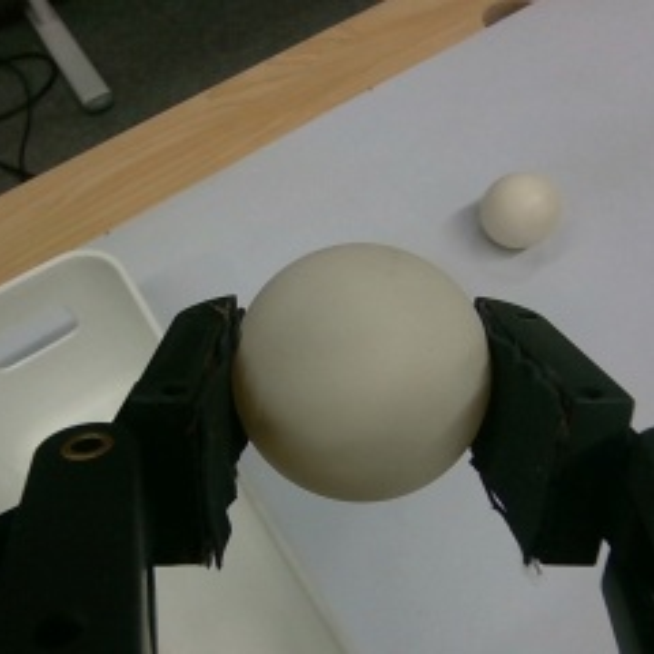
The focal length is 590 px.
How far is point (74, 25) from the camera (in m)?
1.526
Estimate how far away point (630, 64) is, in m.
0.392
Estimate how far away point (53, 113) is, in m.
1.375
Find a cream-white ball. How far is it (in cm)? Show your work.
Location: (521, 197)
Edges: (480, 212), (559, 212)
Span in pixels = 559 - 480 = 79 px
Physical span ≈ 4.1 cm
Distance from the camera = focal length * physical span / span in pixels = 590 * 4.1 / 79 = 30.6 cm
